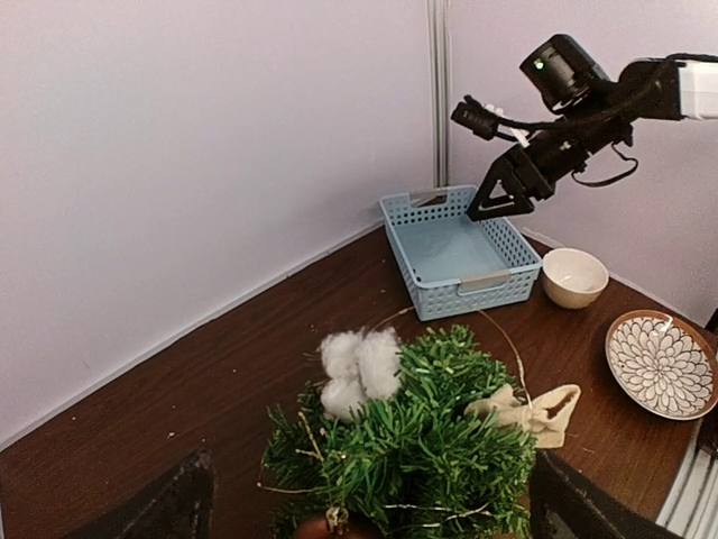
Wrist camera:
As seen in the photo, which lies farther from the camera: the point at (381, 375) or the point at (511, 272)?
The point at (511, 272).

